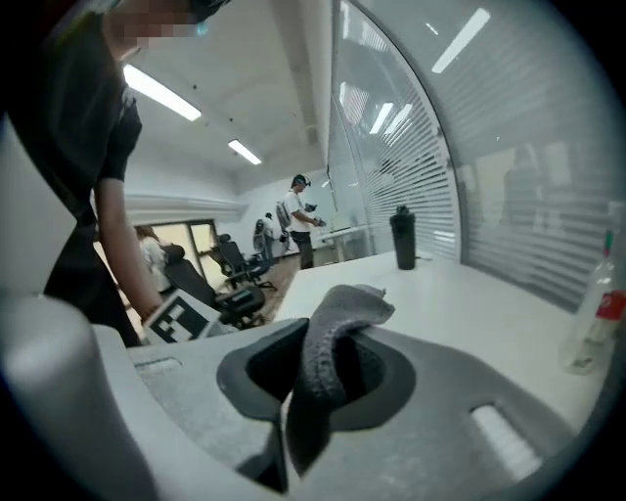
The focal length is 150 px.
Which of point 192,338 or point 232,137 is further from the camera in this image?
point 232,137

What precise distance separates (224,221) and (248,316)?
3756 millimetres

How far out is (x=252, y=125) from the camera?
2.571 meters

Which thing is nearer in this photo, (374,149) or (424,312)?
(424,312)

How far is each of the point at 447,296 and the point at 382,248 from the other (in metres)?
0.982

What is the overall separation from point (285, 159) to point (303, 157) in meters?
0.569

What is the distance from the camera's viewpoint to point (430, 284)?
33.9 cm

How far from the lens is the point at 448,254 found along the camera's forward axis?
427 mm

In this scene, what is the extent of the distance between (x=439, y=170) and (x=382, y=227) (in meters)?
0.726

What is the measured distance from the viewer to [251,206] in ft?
13.842

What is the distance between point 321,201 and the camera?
4.054 metres

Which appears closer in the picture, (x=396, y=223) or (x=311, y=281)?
(x=396, y=223)

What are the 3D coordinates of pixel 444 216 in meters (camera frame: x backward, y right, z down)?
(-0.423, 0.466, -0.111)

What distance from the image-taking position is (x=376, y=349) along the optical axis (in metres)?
0.064

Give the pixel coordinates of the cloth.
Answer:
[336, 322]

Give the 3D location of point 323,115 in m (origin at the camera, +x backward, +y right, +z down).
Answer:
(-2.018, 0.149, -2.243)

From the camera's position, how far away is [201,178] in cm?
284.7

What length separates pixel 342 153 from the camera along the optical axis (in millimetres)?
1742
